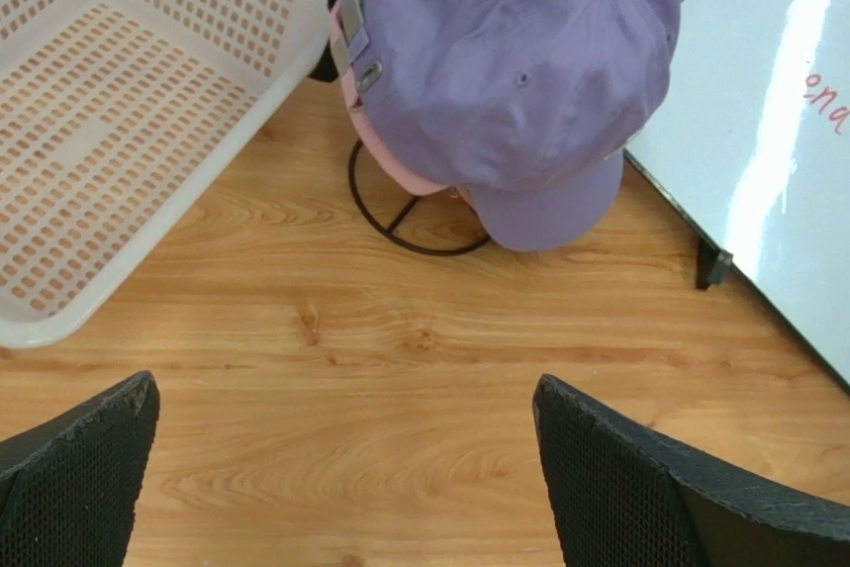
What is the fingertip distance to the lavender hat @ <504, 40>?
About 25.6 cm.
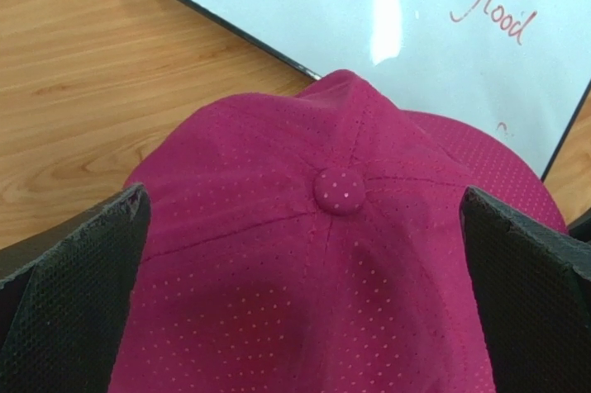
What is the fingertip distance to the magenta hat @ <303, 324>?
About 4.0 cm.
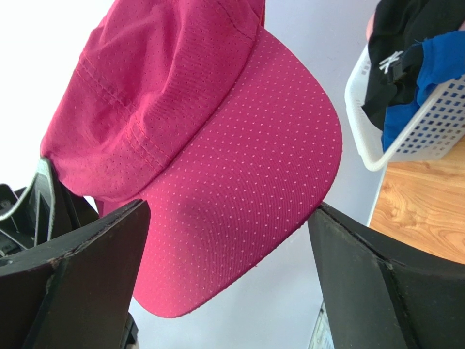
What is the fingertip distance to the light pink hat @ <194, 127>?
About 4.9 cm.
